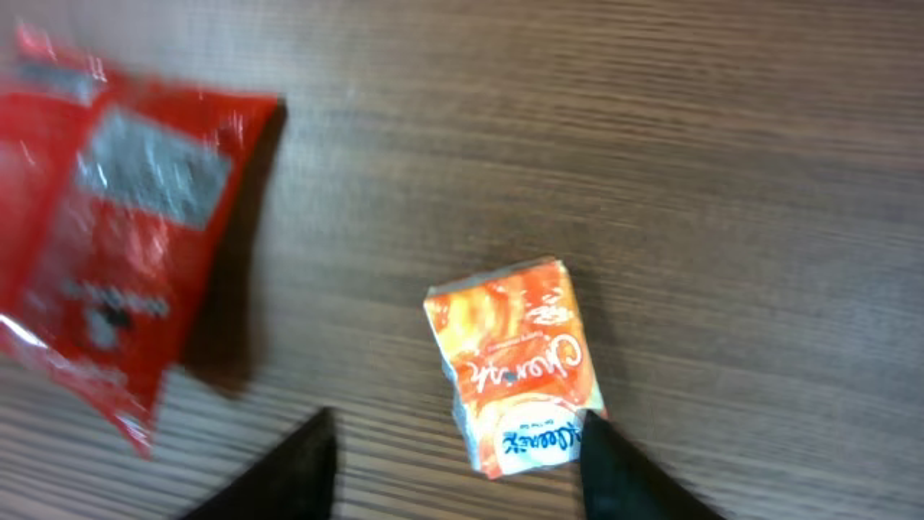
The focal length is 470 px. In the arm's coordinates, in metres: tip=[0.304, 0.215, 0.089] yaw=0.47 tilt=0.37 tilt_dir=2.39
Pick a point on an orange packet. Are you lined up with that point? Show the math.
Orange packet: at (501, 312)
Going straight down, the gripper lands at: (481, 349)
Offset right in the picture: about 0.006 m
Offset up in the picture: about 0.012 m
Picture right, in the arm's axes = (cos(yaw), sin(yaw)) = (cos(0.47), sin(0.47)) = (0.892, 0.453)
Picture up, in the arm's axes = (-sin(yaw), cos(yaw)) = (-0.453, 0.892)
Move = offset right * picture right + offset up * picture up = 0.006 * (0.892, 0.453) + 0.012 * (-0.453, 0.892) = (0.000, 0.013) m
Goal = tip + move = (0.304, 0.215) + (0.000, 0.013) = (0.304, 0.228) m
Length of the move = sqrt(0.000^2 + 0.013^2) = 0.013 m
Lined up (within 0.02 m)? 0.013 < 0.02, so yes
